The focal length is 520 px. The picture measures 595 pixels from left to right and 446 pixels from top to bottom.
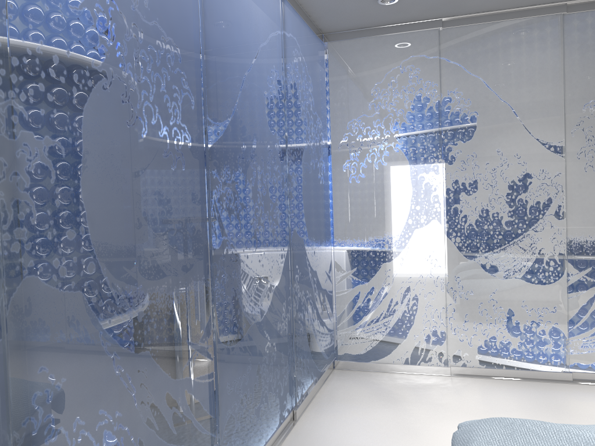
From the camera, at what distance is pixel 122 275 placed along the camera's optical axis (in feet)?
5.50

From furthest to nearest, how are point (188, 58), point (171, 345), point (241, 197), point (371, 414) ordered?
point (371, 414) → point (241, 197) → point (188, 58) → point (171, 345)

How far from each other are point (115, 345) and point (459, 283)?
2.97 m

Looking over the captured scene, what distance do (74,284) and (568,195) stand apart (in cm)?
349

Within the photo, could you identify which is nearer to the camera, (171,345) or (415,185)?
(171,345)

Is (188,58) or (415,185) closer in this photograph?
(188,58)

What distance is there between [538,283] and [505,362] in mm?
647

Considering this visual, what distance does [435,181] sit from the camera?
13.0 ft

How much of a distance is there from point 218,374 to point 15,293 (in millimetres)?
1173

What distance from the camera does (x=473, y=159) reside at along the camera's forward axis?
3.91 m

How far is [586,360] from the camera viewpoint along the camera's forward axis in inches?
148

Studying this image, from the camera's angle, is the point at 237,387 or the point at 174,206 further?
the point at 237,387

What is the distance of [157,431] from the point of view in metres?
1.85

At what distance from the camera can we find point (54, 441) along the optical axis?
138 cm

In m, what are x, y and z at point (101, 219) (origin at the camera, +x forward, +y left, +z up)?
(1.59, 0.60, 0.01)

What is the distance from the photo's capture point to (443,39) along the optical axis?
3932mm

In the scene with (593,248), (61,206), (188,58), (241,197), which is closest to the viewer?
(61,206)

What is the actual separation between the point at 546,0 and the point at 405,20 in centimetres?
98

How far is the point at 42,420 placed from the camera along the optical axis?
134 centimetres

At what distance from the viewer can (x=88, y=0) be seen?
1.55 meters

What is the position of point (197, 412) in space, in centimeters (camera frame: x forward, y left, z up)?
(214, 42, -78)

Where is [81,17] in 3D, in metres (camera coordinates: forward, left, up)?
(1.52, 0.64, 0.60)

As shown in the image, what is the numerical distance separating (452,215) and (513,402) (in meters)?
1.38
